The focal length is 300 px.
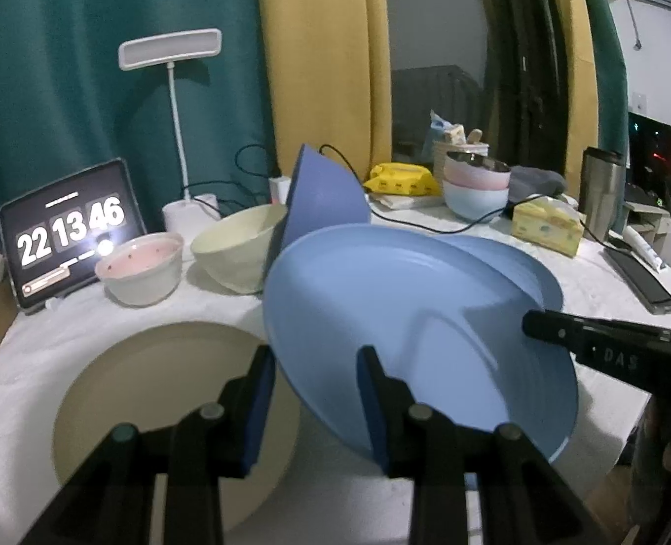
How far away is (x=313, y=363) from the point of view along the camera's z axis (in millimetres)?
133

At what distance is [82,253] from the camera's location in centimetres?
33.4

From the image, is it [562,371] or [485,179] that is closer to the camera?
[562,371]

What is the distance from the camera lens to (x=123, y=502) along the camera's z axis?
1.54 inches

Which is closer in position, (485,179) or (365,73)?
(485,179)

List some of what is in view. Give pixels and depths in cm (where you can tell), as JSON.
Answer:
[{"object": "steel flask", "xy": [602, 193]}, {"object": "white lamp", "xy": [170, 55], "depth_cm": 30.1}, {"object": "tablet", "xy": [69, 230], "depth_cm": 32.2}]

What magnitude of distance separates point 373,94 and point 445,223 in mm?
278

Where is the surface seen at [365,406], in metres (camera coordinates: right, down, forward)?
(0.012, 0.048, 0.102)

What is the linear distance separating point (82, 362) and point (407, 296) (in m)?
0.317

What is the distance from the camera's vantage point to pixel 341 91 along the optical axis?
47.5 cm

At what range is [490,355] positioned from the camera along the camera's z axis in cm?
17.8

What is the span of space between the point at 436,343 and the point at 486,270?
3.32 inches

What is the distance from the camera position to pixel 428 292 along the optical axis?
21.2 centimetres

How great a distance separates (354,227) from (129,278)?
23.6 centimetres

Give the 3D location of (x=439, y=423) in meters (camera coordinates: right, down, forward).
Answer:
(0.029, 0.041, 0.073)

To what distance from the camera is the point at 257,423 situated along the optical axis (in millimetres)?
83

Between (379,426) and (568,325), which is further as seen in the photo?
(568,325)

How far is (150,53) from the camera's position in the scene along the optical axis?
280mm
